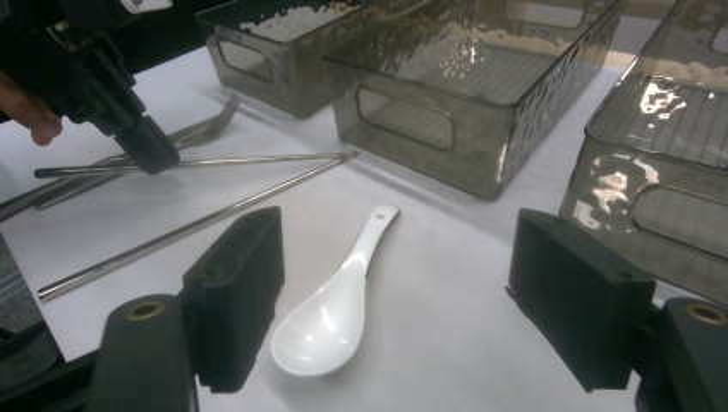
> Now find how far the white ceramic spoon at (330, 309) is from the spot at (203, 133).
approx. 24.4 centimeters
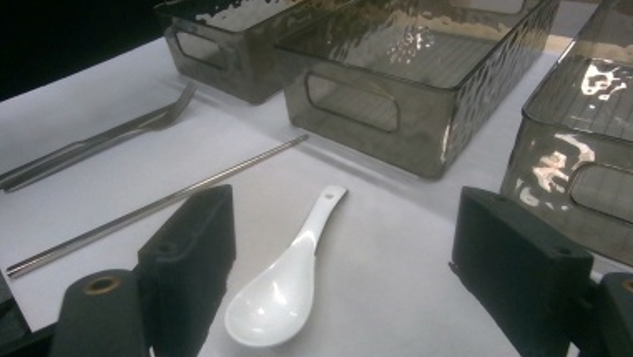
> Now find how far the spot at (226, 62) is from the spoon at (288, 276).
approx. 23.7 centimeters
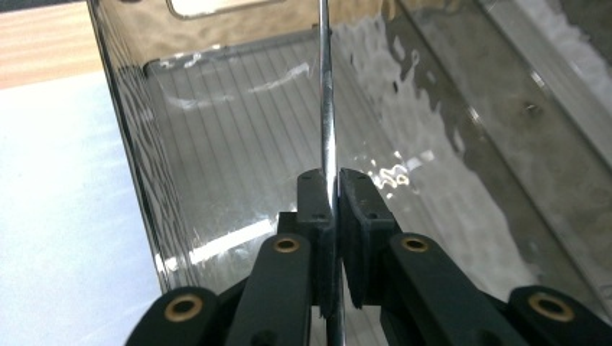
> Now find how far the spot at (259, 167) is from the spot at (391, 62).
approx. 10.7 centimeters
